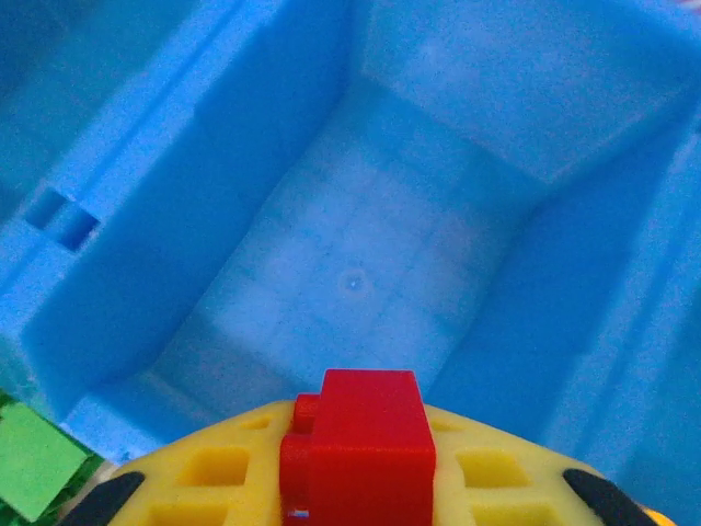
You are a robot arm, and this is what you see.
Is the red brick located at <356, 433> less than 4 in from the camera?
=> yep
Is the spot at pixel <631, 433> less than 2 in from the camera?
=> nope
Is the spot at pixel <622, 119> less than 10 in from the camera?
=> yep
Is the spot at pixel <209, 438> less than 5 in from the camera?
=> yep
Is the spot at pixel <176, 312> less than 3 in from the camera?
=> nope
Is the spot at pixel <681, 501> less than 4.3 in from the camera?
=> nope
